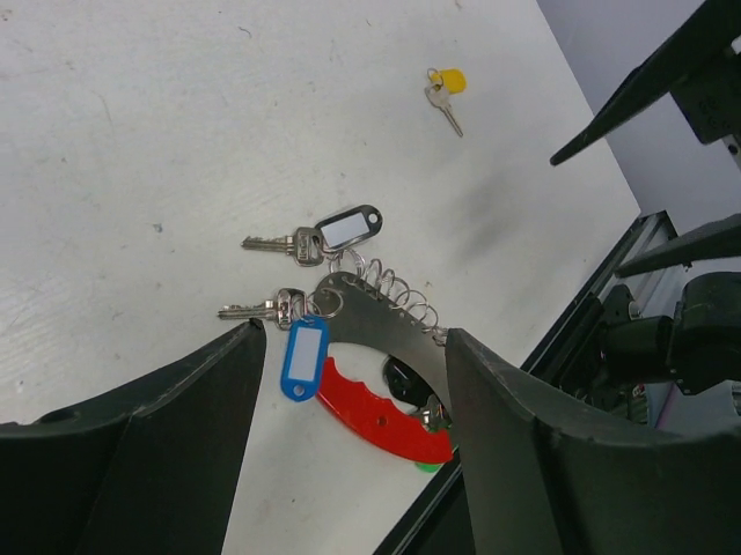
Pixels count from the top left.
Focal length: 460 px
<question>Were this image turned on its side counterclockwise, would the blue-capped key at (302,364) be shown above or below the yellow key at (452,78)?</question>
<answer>Below.</answer>
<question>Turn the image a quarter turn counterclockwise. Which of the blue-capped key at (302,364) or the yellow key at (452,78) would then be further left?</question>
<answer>The yellow key.</answer>
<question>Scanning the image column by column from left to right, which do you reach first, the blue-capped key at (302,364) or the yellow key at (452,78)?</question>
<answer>The blue-capped key.</answer>
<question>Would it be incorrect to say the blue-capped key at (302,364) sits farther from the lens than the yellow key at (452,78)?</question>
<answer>Yes.</answer>
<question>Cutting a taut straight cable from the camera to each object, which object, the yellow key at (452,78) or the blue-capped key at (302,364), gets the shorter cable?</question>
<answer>The blue-capped key.</answer>
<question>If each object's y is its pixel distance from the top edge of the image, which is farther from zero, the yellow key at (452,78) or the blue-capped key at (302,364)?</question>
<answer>The blue-capped key.</answer>
